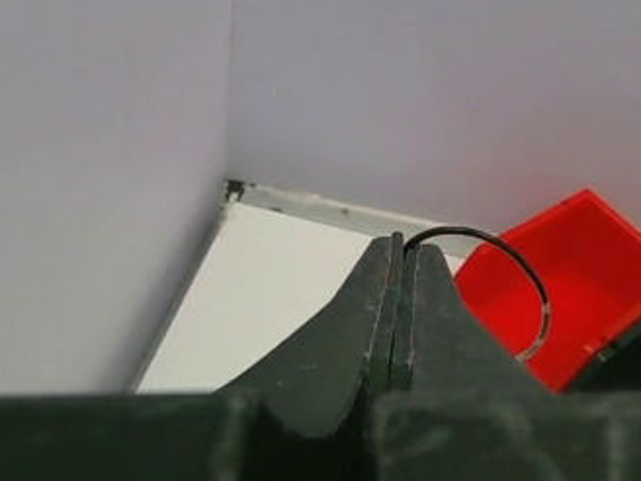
- camera-to-spot at (397, 184) distance: 71.2 cm
- distance from camera to the spot at (610, 26): 55.2 cm
- the spot at (20, 51) camera distance: 34.2 cm
- camera range gap the spot at (438, 216) over the spot at (170, 128): 16.9 cm
